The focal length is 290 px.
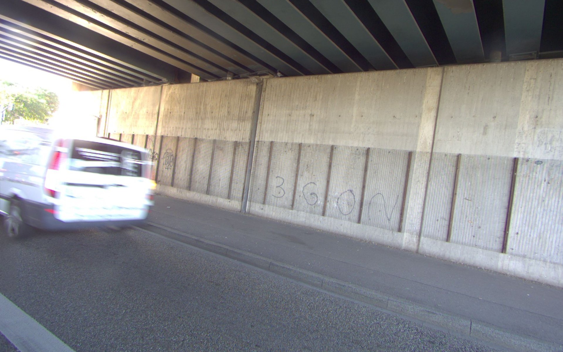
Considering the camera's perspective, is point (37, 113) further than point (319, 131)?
Yes

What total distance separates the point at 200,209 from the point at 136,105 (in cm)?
710

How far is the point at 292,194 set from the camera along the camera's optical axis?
9.06 metres

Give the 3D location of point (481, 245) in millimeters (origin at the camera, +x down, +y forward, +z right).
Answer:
(1325, 6462, 4440)

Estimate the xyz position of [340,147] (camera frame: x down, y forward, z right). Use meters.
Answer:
(-1.00, 8.27, 1.66)

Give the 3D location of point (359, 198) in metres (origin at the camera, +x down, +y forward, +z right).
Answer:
(0.38, 7.95, 2.09)

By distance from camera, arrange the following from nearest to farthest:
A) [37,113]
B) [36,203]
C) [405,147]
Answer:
[36,203] → [405,147] → [37,113]

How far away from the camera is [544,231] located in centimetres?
595

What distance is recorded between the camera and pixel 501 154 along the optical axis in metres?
6.37

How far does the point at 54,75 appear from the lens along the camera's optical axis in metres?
15.6

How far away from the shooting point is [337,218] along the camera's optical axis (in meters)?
8.22

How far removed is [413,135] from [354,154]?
1536 millimetres

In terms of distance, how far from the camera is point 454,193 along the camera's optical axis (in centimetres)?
679

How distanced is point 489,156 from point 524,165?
2.07 ft

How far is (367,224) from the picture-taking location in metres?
7.77

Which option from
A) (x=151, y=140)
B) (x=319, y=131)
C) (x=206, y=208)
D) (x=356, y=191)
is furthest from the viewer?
(x=151, y=140)

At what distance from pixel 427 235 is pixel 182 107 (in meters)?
10.0

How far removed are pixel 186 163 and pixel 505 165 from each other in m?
10.2

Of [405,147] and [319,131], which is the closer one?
[405,147]

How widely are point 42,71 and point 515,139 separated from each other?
2056 cm

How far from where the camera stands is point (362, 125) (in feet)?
26.3

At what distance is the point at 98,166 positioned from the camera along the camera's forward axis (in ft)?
15.2

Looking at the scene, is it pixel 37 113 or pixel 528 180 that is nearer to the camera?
pixel 528 180
